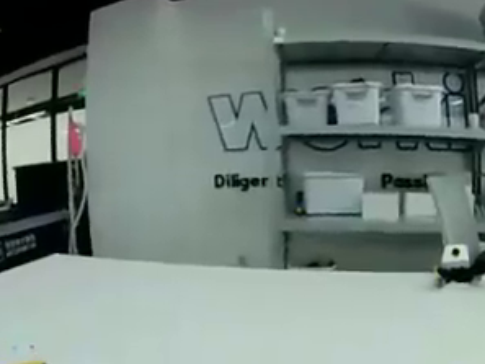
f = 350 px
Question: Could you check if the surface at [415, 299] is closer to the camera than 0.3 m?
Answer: nope

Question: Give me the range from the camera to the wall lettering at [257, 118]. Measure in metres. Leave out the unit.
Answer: 2.64

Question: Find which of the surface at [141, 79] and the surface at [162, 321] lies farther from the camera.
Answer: surface at [141, 79]

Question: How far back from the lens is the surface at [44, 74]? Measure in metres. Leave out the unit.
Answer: 3.59

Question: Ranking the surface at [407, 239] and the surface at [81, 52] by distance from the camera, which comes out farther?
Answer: surface at [81, 52]

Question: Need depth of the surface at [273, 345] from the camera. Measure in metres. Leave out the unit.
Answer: 0.53

